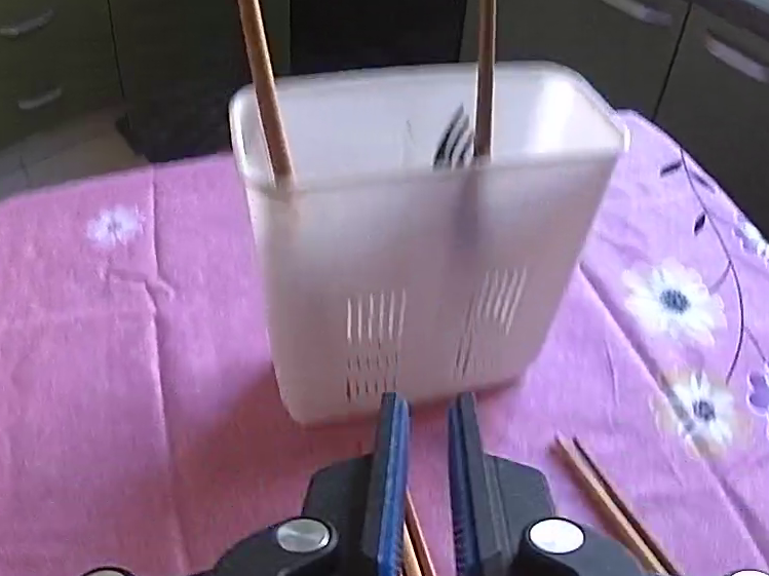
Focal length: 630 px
> Compared with 300 millimetres, is the white bin near (410,279) narrower? (yes/no)
Yes.
> where is the wooden chopstick near (273,136) relative to the white bin near (410,279) in camera left/right, up/down, forward/back terms?
38 millimetres to the left, 44 millimetres up, 64 millimetres back.
